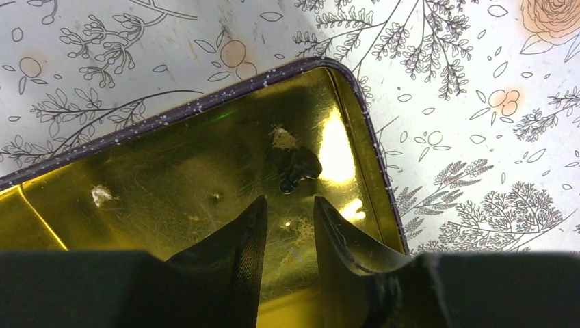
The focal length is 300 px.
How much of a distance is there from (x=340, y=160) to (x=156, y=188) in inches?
3.86

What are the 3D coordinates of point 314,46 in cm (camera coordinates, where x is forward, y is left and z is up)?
(13.9, -1.0, 5.7)

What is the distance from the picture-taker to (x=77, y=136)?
14.7 cm

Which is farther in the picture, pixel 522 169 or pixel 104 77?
pixel 522 169

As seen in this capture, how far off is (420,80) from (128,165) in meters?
0.154

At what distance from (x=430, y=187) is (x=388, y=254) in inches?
4.24

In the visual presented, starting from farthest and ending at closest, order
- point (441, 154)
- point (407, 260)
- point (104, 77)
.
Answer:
point (441, 154), point (104, 77), point (407, 260)

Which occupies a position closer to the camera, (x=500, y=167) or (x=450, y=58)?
(x=450, y=58)

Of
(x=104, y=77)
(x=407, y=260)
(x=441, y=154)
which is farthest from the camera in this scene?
(x=441, y=154)

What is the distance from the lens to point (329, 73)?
0.140m

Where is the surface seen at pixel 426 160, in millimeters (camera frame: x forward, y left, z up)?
(163, -74, 4)

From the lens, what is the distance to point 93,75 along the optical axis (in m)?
0.138

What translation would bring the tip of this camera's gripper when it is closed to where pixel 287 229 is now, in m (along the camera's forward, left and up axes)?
(0.020, 0.002, -0.017)

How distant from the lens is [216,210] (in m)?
0.162

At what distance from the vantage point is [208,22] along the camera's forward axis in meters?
0.133

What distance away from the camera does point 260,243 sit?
11.4 cm

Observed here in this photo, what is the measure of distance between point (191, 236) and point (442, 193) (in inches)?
5.76

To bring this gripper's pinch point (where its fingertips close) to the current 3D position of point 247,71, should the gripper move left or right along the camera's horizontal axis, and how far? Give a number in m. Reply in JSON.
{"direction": "left", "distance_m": 0.021}

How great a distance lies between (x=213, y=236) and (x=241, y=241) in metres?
0.011

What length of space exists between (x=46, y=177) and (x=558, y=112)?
0.272 meters

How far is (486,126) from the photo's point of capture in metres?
0.158

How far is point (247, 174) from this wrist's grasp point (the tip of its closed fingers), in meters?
0.028

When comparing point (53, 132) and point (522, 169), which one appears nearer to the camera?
point (53, 132)

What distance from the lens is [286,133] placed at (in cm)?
15.0

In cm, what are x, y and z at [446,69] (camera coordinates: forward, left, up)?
(14.6, -7.7, 4.9)

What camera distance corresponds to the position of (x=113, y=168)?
150 millimetres

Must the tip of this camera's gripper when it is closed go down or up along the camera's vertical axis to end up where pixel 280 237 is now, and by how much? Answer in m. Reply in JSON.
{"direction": "down", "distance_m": 0.022}
